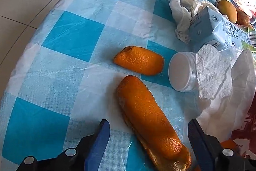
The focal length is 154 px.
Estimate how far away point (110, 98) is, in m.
0.137
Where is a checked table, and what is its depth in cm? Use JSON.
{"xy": [61, 41], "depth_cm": 13.7}
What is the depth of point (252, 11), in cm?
71.8
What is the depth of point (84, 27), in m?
0.155
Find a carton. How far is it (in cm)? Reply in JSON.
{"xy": [208, 26], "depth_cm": 16.5}
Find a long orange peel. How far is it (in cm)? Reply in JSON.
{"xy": [151, 125], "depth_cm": 12.3}
